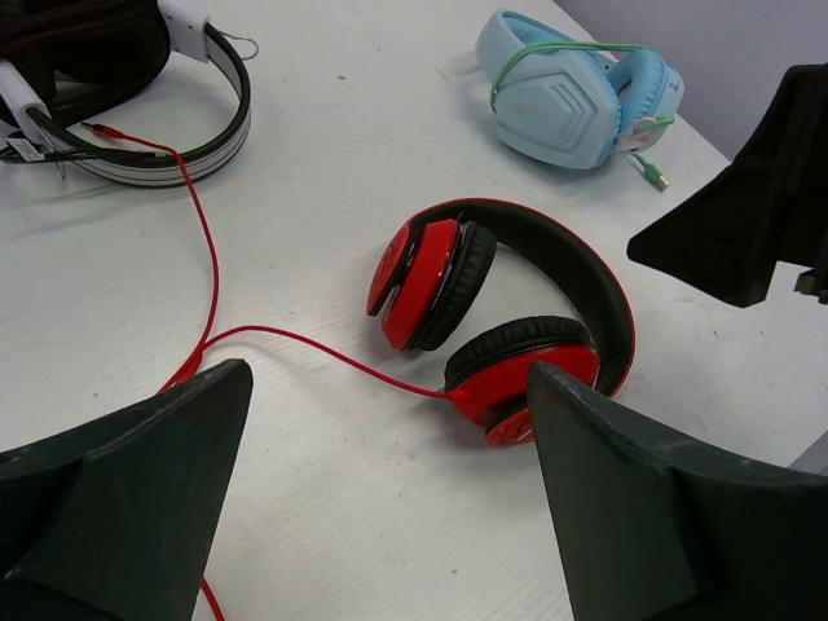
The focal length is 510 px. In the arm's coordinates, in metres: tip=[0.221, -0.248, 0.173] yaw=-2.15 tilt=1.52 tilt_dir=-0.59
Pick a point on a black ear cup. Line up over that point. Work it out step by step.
Black ear cup: at (472, 259)
Where the gripper would land: (317, 512)
Gap right in the picture ≈ 0.062 m
Gap up in the picture ≈ 0.118 m
Picture right, in the arm's axes = (cos(yaw), sin(yaw)) = (cos(-2.15), sin(-2.15)) = (-0.547, -0.837)
Picture up, in the arm's axes = (-sin(yaw), cos(yaw)) = (0.837, -0.547)
Move = gap right × picture right + gap up × picture up = 0.062 × (-0.547, -0.837) + 0.118 × (0.837, -0.547) = (0.065, -0.116) m
Goal = tip + move = (0.221, -0.248) + (0.065, -0.116) = (0.286, -0.364) m
Length of the move = √(0.065² + (-0.116)²) = 0.133 m
Lined up before moving (within 0.02 m)? 0.133 ≥ 0.02, so no
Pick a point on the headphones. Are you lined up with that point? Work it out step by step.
Headphones: at (571, 106)
Where the gripper would land: (317, 512)
Gap right in the picture ≈ 0.166 m
Gap up in the picture ≈ 0.319 m
Picture right, in the arm's axes = (cos(yaw), sin(yaw)) = (cos(-2.15), sin(-2.15)) = (-0.547, -0.837)
Picture up, in the arm's axes = (-sin(yaw), cos(yaw)) = (0.837, -0.547)
Move = gap right × picture right + gap up × picture up = 0.166 × (-0.547, -0.837) + 0.319 × (0.837, -0.547) = (0.176, -0.313) m
Goal = tip + move = (0.221, -0.248) + (0.176, -0.313) = (0.397, -0.561) m
Length of the move = √(0.176² + (-0.313)²) = 0.359 m
Lined up (within 0.02 m)? 0.359 ≥ 0.02, so no
